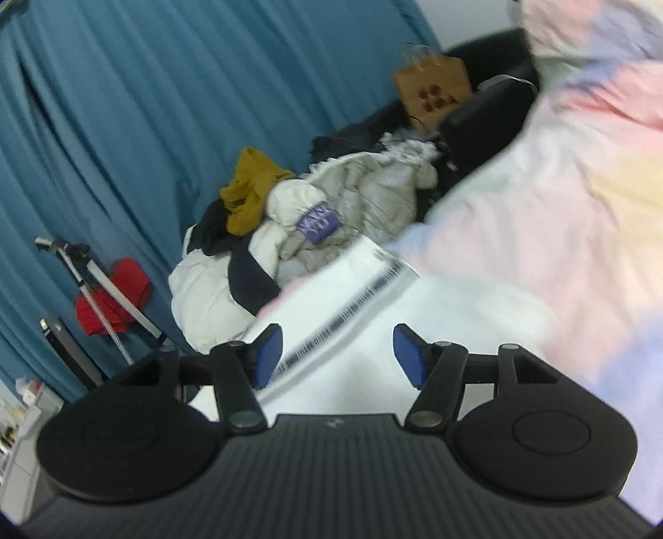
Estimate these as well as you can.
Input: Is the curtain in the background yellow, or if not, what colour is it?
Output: Blue
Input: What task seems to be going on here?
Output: Tidying clothes or bedding
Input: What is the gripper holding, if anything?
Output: Nothing, it looks empty
Input: Can you tell how far the brown paper bag near (431, 89) is from the camera? Report lengths in inches. A rough figure will do. Just the number.
Output: 43
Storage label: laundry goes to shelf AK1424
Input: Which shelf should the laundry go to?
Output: Shelf AK1424
Input: At what distance from the camera does the teal curtain near (124, 125) appear? Report lengths in inches. A rough figure will do. Just the number.
Output: 38
